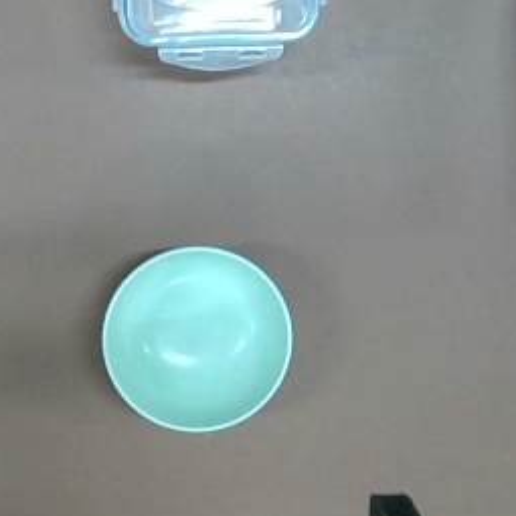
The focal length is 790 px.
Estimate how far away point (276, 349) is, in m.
0.573
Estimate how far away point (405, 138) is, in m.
0.590
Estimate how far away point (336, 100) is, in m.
0.585
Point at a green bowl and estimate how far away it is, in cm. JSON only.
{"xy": [197, 338], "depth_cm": 59.1}
